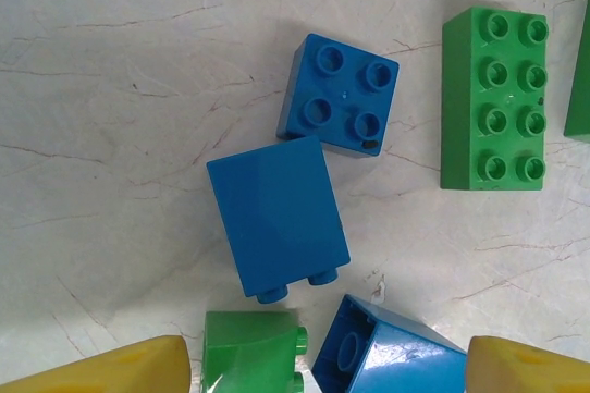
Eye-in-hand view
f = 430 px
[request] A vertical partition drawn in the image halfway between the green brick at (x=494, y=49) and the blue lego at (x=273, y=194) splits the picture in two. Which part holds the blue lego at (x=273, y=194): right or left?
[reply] Left
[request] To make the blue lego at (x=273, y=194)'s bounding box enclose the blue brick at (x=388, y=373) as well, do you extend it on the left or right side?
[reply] Right
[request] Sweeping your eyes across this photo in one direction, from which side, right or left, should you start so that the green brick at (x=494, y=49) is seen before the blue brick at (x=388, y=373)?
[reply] Right
